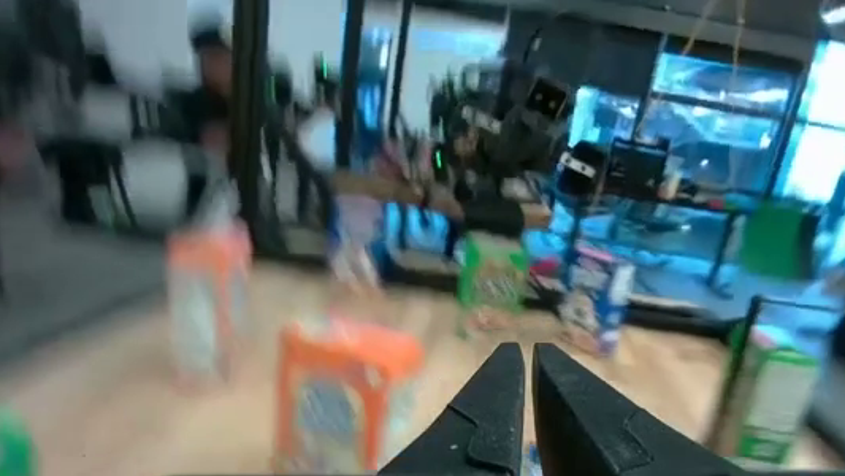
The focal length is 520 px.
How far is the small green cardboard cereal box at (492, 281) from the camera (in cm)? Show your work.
Physical size ≈ 11.3 cm
Edge pixels: (486, 329), (499, 236)
Size in pixels = √((499 - 486)² + (329 - 236)²) = 94 px
Distance from the camera = focal length × physical size / size in pixels = 520 × 11.3 / 94 = 62.5 cm
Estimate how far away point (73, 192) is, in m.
0.738
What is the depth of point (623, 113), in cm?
453.0
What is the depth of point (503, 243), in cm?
62.1
